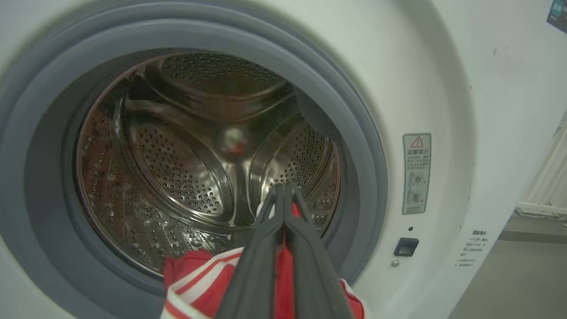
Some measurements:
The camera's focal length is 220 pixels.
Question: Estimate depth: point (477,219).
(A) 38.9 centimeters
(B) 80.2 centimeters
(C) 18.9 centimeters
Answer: C

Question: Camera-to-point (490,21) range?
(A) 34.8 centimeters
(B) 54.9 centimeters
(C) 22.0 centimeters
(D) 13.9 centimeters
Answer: D

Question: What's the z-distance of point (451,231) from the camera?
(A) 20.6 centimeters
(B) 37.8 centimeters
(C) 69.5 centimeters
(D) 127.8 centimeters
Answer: A

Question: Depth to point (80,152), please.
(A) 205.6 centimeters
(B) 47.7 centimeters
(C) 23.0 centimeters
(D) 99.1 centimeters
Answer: C

